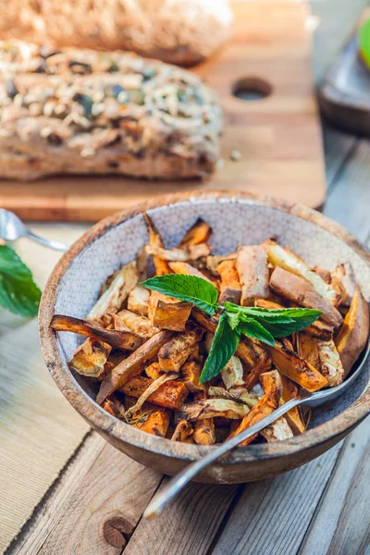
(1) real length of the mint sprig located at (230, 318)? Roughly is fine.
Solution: 4 in
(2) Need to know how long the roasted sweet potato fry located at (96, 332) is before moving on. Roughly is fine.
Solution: 2 in
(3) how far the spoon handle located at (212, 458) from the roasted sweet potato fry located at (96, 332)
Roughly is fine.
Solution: 4 in
